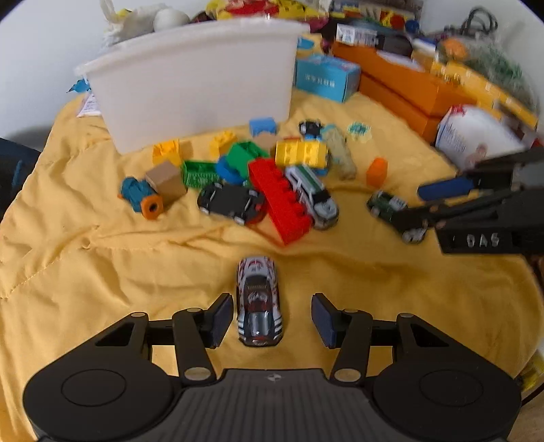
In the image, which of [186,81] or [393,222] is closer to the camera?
[393,222]

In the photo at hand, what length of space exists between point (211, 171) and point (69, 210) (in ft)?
0.561

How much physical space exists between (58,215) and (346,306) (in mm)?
309

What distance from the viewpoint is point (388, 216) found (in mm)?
209

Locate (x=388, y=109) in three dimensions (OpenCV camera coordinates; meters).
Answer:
(0.208, -0.234, 0.371)

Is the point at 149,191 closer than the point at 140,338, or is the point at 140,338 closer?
the point at 140,338

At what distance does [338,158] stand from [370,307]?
0.154 meters

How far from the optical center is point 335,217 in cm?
20.7

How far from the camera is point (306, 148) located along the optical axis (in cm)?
22.9

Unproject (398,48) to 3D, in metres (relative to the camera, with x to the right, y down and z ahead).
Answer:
(0.260, -0.395, 0.356)

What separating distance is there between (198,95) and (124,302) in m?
0.234

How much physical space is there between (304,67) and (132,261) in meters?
0.414

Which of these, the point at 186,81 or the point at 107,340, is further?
the point at 186,81

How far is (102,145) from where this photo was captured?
290 millimetres

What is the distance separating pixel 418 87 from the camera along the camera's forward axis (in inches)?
11.39

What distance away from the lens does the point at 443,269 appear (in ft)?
0.614

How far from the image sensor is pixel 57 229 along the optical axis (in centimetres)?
20.3

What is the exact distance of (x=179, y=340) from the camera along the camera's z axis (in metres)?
0.078

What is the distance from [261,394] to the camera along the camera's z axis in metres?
0.054

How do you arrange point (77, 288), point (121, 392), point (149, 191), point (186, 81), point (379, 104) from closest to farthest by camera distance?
point (121, 392), point (77, 288), point (149, 191), point (186, 81), point (379, 104)

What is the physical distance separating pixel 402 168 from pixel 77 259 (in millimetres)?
355

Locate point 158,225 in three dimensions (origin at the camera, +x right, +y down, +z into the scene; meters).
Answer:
(-0.100, -0.014, 0.210)

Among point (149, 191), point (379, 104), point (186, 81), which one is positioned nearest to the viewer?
point (149, 191)
